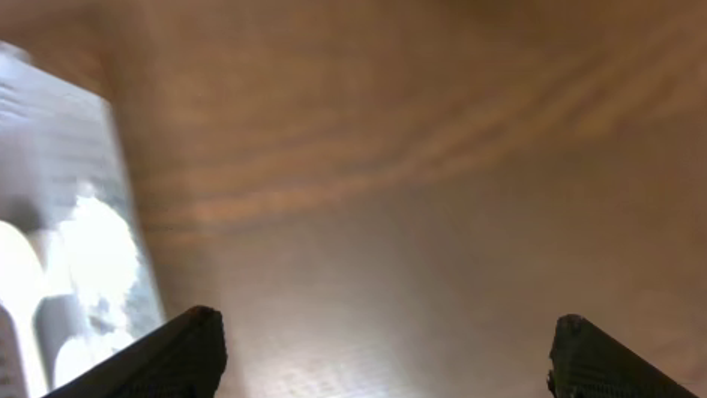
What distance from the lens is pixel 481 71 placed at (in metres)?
0.33

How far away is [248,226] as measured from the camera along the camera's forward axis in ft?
1.13

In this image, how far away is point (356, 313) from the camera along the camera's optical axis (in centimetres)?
34.0

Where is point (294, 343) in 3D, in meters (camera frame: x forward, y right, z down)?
(0.345, -0.040, 0.099)

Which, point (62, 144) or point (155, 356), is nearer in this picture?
point (155, 356)

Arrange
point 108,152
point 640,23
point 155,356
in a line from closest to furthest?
point 155,356 < point 640,23 < point 108,152

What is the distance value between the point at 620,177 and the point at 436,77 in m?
0.14

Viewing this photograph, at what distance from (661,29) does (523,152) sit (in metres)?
0.13

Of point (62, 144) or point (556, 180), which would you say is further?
point (62, 144)

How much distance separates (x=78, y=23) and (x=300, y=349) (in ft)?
0.92

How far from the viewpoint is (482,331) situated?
33.2cm

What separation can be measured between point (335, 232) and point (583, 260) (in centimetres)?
17.0

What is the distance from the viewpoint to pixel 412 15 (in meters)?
0.33

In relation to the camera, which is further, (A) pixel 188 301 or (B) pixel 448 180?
(A) pixel 188 301

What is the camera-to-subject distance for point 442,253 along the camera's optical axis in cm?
33.3

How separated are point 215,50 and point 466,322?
25.7cm

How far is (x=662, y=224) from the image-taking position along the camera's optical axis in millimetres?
316

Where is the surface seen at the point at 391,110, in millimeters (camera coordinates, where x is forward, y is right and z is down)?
(332, 26, -61)

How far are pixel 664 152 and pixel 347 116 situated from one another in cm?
21.7

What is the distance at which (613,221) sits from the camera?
1.049 ft

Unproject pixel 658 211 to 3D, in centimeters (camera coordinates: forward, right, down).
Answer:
(31.6, 20.6, 0.8)

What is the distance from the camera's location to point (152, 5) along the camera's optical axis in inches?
13.64

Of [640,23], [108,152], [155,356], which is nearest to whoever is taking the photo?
[155,356]
